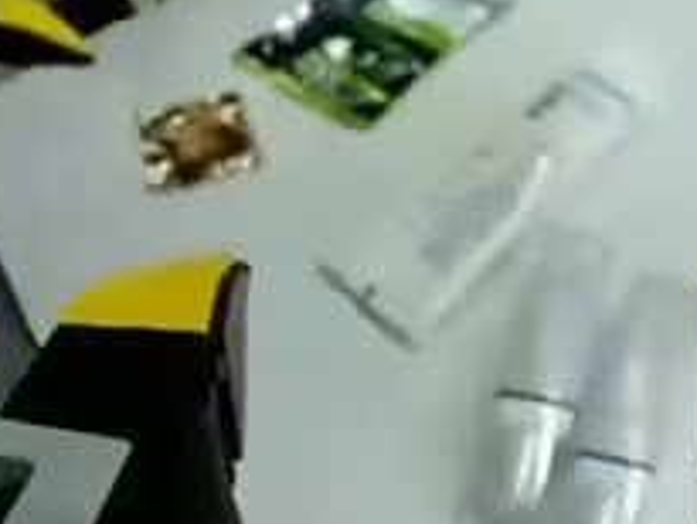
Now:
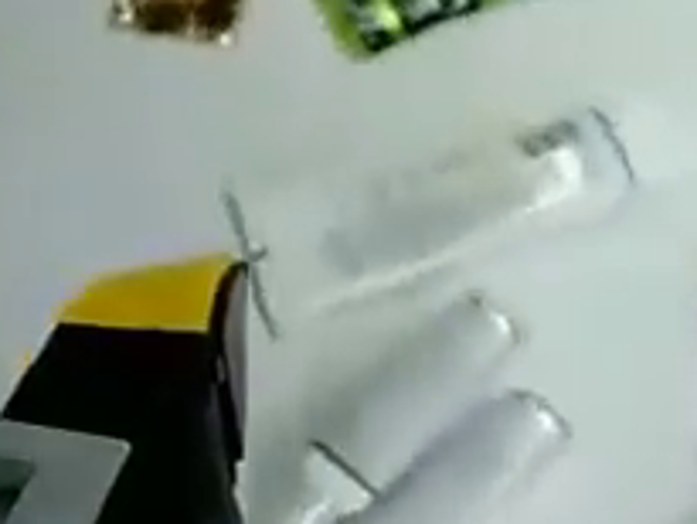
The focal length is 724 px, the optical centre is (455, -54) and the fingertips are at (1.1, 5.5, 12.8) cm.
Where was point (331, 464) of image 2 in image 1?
[525, 401]
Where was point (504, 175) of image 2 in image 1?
[527, 141]
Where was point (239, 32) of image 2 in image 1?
[257, 152]
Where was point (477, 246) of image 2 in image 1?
[536, 205]
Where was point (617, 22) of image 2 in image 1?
[556, 18]
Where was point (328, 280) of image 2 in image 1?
[432, 283]
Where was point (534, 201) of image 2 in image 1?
[563, 158]
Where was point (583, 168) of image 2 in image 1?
[588, 110]
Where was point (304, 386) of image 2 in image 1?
[460, 372]
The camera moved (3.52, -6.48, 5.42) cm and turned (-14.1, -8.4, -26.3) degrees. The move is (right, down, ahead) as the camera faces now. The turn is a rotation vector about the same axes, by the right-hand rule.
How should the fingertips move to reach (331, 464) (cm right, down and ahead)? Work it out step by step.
Match in image 1: (525, 401)
Lens distortion: too large to triangulate
Estimated depth ~ 18.5 cm
Right of the camera ~ -4.0 cm
Down from the camera ~ 16.5 cm
From the fingertips = (right, down, depth) - fingertips = (-4.0, 16.5, 18.5) - (1.1, 5.5, 12.8) = (-5.1, 11.0, 5.7) cm
If I closed now, would that point be between the fingertips? no
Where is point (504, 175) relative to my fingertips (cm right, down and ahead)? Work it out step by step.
Match in image 1: (527, 141)
Lens distortion: small
Corrected for the turn = (527, 141) rotated by (14.1, 8.4, 26.3) degrees = (575, 1)
Disparity in y = 1 - 175 = -174 px
Pixels from centre = 1 - (-54) = 55 px
Depth = (focal length * move down - pixels from centre * move ahead) / disparity = (724 * (-6.48) - 55 * 5.42) / (-174) = (-4691.52 - 298.1) / (-174) = -4989.62 / (-174) = 28.7 cm
Right of the camera ~ 2.0 cm
Down from the camera ~ 9.4 cm
From the fingertips = (right, down, depth) - fingertips = (2.0, 9.4, 28.7) - (1.1, 5.5, 12.8) = (0.9, 3.9, 15.9) cm
If I closed now, would that point be between the fingertips? no
